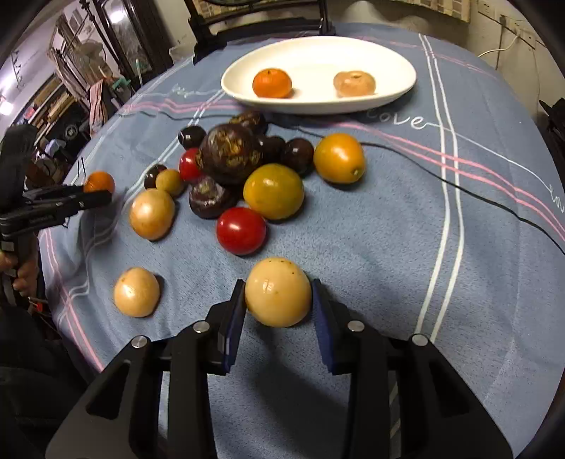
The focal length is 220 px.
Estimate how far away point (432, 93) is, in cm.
18.1
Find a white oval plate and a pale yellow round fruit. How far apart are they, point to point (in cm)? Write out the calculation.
White oval plate: at (317, 57), depth ≈ 26.7 cm
Pale yellow round fruit: at (278, 292), depth ≈ 10.0 cm
Gap across the image ≈ 32.0 cm
Depth gap = 26.7 − 10.0 = 16.7 cm
Straight-line distance = √(gap across the image² + depth gap²) = √(32.0² + 16.7²) = 36.1 cm
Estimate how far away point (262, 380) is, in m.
0.109
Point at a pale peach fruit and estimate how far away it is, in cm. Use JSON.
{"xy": [354, 83], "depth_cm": 17.3}
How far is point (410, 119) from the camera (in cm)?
17.4
